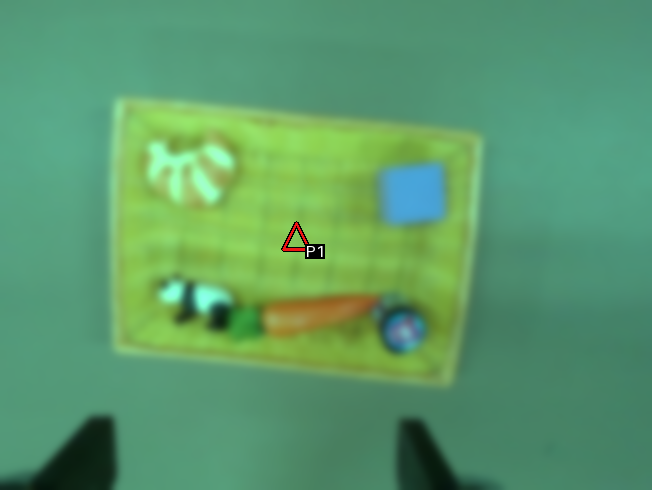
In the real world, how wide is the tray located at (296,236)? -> 10.9 in
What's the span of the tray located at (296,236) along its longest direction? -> 15.6 in
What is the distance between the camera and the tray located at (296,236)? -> 23.1 in
